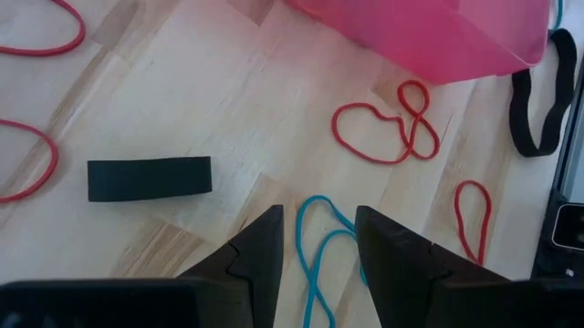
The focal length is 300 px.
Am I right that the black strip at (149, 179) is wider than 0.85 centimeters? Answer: yes
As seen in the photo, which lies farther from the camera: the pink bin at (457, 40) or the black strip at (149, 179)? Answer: The more distant is the pink bin.
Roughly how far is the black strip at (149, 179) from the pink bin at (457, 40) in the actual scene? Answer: I'd say 19.0 centimeters.
